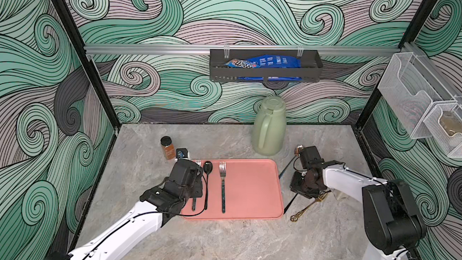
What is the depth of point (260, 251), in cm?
85.9
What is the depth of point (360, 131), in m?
1.282
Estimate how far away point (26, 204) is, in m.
0.718
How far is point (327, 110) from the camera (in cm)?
123.3
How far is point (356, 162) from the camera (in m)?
1.117
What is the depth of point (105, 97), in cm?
113.1
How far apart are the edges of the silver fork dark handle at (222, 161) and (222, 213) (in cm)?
21.6
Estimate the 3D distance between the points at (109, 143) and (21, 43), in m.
0.583
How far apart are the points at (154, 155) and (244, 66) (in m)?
0.541
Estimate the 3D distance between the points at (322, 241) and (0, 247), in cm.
92.1
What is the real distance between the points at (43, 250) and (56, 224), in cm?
8.5
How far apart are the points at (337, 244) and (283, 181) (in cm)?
28.8
